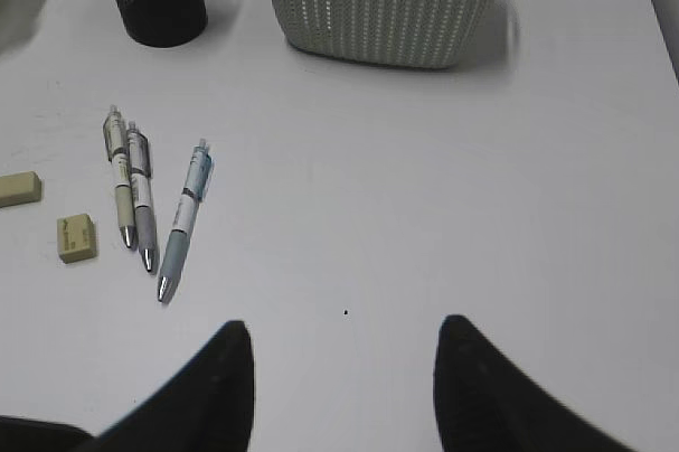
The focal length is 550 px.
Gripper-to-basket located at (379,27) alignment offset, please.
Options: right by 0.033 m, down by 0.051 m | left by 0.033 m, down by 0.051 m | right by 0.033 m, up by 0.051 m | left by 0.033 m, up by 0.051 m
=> right by 0.033 m, up by 0.051 m
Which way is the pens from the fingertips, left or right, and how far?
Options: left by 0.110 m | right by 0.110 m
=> left by 0.110 m
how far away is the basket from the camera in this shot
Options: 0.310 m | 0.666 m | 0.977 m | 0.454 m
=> 0.454 m
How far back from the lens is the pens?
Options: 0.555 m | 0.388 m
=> 0.388 m
